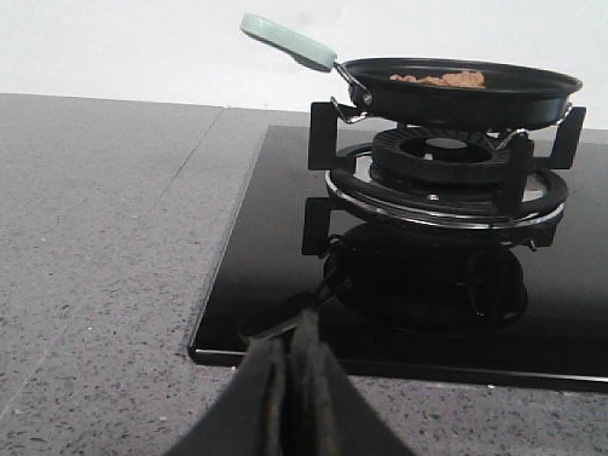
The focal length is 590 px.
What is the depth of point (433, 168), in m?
0.40
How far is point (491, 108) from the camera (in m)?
0.35
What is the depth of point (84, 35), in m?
0.68
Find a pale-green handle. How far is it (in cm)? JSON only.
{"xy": [287, 39], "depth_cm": 36.1}
